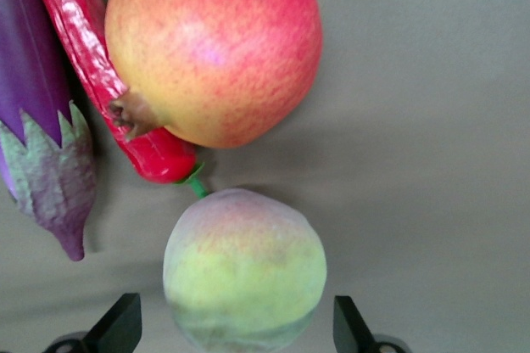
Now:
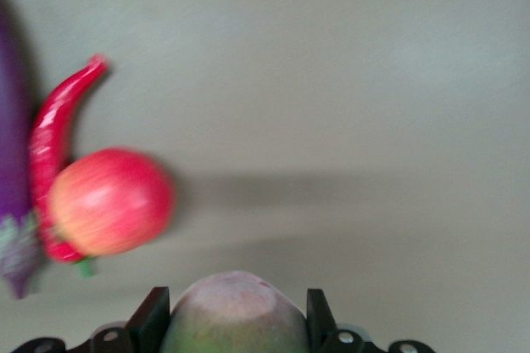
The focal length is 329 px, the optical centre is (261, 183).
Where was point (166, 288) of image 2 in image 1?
on the gripper
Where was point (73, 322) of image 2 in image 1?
[155, 288]
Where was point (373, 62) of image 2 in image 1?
out of view
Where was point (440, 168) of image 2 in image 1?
out of view
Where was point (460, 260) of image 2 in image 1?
out of view
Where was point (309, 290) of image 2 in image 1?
on the gripper
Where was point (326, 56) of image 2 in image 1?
out of view
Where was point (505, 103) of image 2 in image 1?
out of view
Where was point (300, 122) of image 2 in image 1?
out of view
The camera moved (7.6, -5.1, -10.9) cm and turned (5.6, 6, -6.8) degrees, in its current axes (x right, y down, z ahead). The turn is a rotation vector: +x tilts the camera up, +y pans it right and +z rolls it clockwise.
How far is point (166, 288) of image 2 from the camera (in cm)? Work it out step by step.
In image 1: it moves with the camera, so can't triangulate
Depth ≈ 15.4 cm
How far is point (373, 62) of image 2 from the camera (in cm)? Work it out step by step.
In image 1: out of view, so can't triangulate
Depth ≈ 29.1 cm
